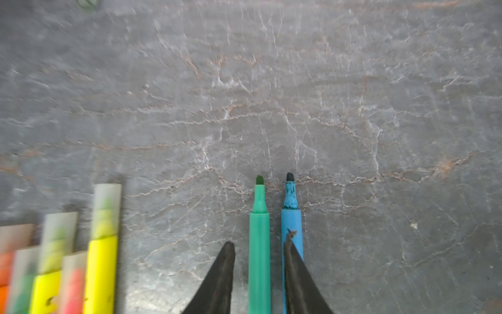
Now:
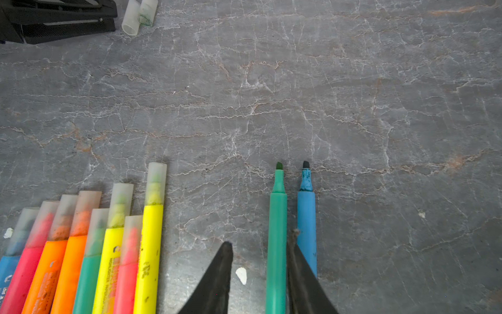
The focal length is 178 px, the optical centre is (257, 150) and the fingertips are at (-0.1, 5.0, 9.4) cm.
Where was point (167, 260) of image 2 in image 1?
[124, 304]
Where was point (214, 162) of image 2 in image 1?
[181, 178]
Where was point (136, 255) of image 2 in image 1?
[79, 306]
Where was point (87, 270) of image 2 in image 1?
out of view
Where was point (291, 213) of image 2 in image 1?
[274, 234]
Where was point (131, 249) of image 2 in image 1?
[73, 298]
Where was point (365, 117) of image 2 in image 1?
[352, 119]
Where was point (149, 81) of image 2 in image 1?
[96, 79]
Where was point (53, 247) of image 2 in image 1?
out of view
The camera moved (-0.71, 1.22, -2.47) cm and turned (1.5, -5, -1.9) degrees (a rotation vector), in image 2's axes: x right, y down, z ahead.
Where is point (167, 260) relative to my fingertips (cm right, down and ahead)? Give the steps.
Match in image 1: (124, 304)
Lens distortion: small
Without the rotation = (124, 304) rotated by (-1.5, 5, 1.9) degrees = (139, 299)
Shift in y = 299 - 260 = 39 px
Pixels from centre = 299 - 150 = 149 px
Depth = (focal length · move down - pixels from centre · move ahead) / shift = (178 · 1.22 - 149 · (-2.47)) / 39 = (217.16 - (-368.03)) / 39 = 585.19 / 39 = 15.0 cm
Right of the camera ≈ -7.6 cm
Down from the camera ≈ 8.7 cm
Offset = (right, down, depth) - fingertips = (-7.6, 8.7, 15.0) - (-0.1, 5.0, 9.4) = (-7.5, 3.7, 5.6) cm
Is that point where the fingertips would close? no
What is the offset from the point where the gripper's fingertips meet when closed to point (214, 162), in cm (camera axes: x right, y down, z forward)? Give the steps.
Match in image 1: (181, 178)
Lens distortion: small
Without the rotation = (181, 178) rotated by (-1.5, 5, 1.9) degrees = (198, 180)
Shift in y = 180 - 162 = 18 px
Pixels from centre = 180 - 150 = 30 px
Depth = (focal length · move down - pixels from centre · move ahead) / shift = (178 · 1.22 - 30 · (-2.47)) / 18 = (217.16 - (-74.1)) / 18 = 291.26 / 18 = 16.2 cm
Right of the camera = (x - centre x) · depth / focal length = (214 - 257) · 16.2 / 178 = -3.9 cm
Down from the camera = (y - centre y) · depth / focal length = (162 - 150) · 16.2 / 178 = 1.1 cm
Offset = (right, down, depth) - fingertips = (-3.9, 1.1, 16.2) - (-0.1, 5.0, 9.4) = (-3.8, -3.9, 6.8) cm
Is that point where the fingertips would close? no
